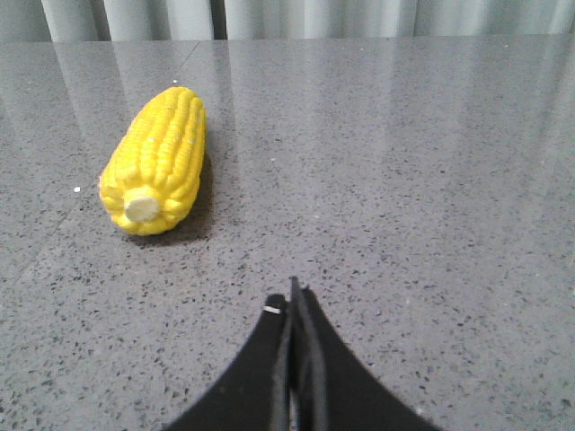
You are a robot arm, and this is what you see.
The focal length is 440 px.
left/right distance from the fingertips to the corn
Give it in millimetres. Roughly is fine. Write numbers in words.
seventy millimetres left
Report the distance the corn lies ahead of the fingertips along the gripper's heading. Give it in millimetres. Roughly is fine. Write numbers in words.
one hundred twelve millimetres
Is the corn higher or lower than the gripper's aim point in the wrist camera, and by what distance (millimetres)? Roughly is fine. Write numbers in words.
seven millimetres up
